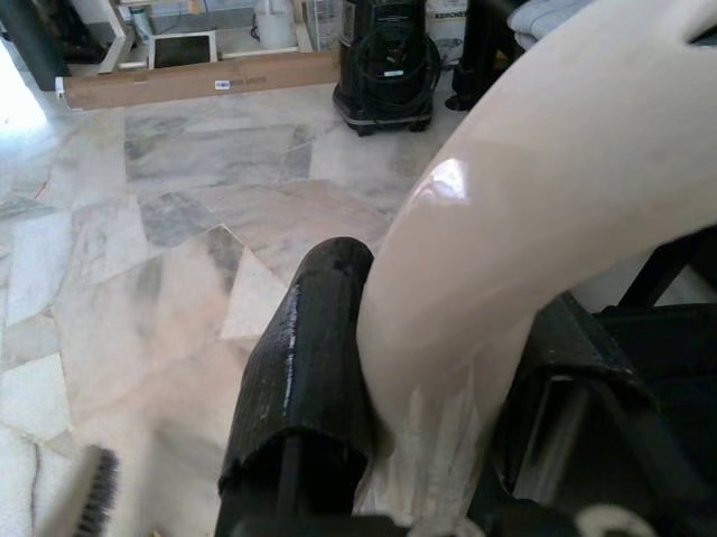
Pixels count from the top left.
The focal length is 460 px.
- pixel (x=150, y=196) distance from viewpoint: 124.0 cm
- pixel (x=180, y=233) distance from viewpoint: 113.7 cm
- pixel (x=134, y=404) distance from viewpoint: 83.3 cm
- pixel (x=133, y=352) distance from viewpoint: 90.3 cm
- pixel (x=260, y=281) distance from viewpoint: 102.0 cm
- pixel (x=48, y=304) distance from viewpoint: 99.2 cm
